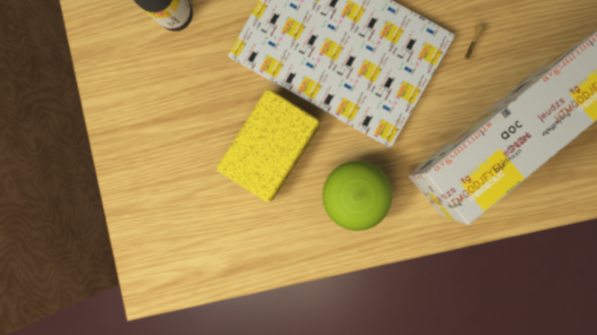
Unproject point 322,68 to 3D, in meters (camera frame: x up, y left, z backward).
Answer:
(0.114, -0.028, -0.690)

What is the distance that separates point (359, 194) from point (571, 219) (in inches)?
10.02

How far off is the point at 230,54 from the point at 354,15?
0.149 metres

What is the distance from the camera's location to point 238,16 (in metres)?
0.712

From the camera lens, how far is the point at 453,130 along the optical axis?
0.688 meters

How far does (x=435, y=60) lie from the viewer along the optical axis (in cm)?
68.0

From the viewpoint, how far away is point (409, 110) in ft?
2.234

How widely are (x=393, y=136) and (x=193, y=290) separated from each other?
0.294m

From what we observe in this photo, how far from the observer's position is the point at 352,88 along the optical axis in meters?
0.687

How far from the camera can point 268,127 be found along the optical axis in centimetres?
66.8

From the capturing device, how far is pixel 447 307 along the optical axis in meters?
1.337

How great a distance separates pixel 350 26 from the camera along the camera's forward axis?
68.9 cm

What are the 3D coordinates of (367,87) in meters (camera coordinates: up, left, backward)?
(0.092, -0.080, -0.685)

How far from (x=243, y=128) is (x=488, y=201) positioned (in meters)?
0.280

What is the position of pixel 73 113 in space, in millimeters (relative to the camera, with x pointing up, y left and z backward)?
(122, 504, -1363)

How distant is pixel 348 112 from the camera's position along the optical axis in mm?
687

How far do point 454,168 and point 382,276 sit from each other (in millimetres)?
856
